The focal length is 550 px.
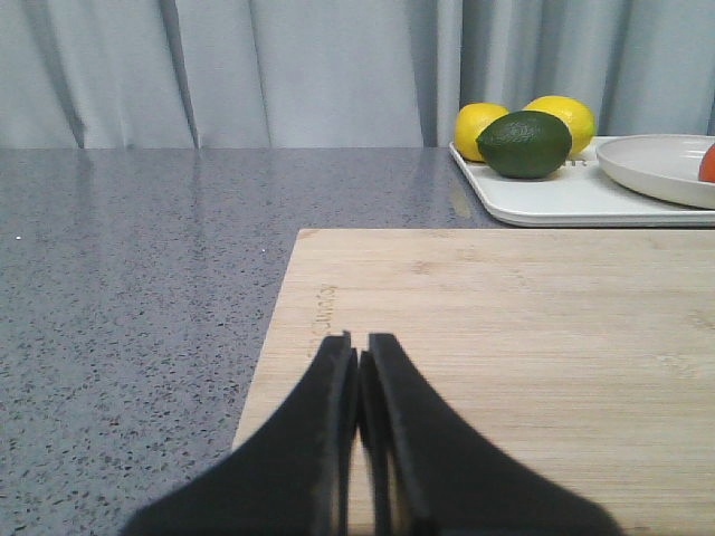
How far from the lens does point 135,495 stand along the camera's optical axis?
19.5 centimetres

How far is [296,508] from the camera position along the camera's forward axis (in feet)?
0.197

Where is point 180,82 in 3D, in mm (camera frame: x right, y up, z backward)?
(-211, 191, -654)

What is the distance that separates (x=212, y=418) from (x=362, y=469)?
0.112 metres

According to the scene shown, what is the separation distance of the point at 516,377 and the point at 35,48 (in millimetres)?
652

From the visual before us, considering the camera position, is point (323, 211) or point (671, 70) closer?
point (323, 211)

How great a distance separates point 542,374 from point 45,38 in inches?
25.71

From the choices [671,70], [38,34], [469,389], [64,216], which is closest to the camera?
[469,389]

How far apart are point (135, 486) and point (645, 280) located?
0.276 m

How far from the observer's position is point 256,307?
0.317 meters

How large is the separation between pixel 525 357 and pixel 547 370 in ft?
0.036

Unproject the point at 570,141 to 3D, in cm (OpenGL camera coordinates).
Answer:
(20.0, 9.6, -51.9)

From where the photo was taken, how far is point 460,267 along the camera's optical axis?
1.071 feet

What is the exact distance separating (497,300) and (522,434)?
99mm

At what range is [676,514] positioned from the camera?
6.70 inches

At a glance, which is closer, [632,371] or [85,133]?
[632,371]

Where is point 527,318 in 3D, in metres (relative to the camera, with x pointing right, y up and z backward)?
(0.084, -0.038, -0.274)

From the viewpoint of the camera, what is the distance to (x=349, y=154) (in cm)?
65.3

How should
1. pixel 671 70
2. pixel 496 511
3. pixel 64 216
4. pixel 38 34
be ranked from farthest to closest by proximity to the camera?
pixel 671 70 > pixel 38 34 > pixel 64 216 > pixel 496 511

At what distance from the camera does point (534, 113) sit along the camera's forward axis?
0.522m

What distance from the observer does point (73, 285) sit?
346 mm

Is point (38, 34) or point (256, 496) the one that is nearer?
point (256, 496)

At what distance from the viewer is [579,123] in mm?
577
